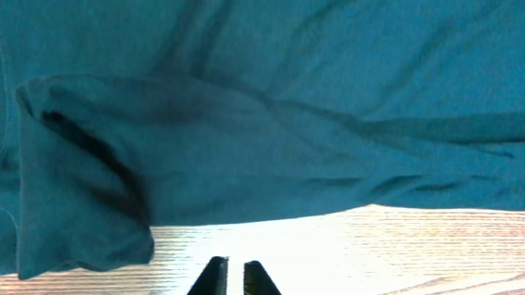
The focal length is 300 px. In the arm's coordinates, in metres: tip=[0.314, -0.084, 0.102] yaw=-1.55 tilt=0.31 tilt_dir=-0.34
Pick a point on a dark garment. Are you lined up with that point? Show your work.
Dark garment: at (142, 113)
Going straight down, the gripper lands at: (218, 188)
Error right in the picture ≈ -0.046 m
Error up in the picture ≈ 0.050 m
Picture right, in the arm's axes = (cos(yaw), sin(yaw)) = (cos(-1.55), sin(-1.55)) = (0.021, -1.000)
Picture up, in the arm's axes = (-sin(yaw), cos(yaw)) = (1.000, 0.021)
Move = error right · picture right + error up · picture up = -0.046 · (0.021, -1.000) + 0.050 · (1.000, 0.021) = (0.049, 0.047) m
Goal = tip + move = (0.314, -0.084) + (0.049, 0.047) = (0.363, -0.037) m
Distance to move = √(0.049² + 0.047²) = 0.068 m
Lined up (within 0.02 m)? 0.068 ≥ 0.02, so no
